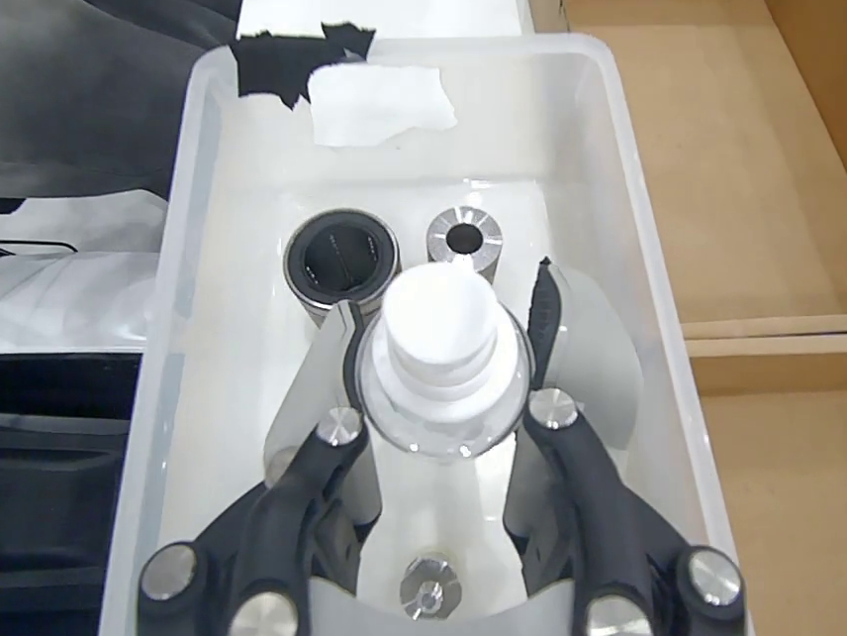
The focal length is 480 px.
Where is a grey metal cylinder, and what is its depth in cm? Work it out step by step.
Location: (459, 235)
Endpoints: (429, 225), (501, 251)
Span in pixels = √((501 - 429)² + (251 - 225)²) = 77 px
Physical span ≈ 3.8 cm
Depth = focal length · physical span / span in pixels = 480 · 3.8 / 77 = 23.7 cm
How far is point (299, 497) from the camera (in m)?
0.076
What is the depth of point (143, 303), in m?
0.513
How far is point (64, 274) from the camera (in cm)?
53.0
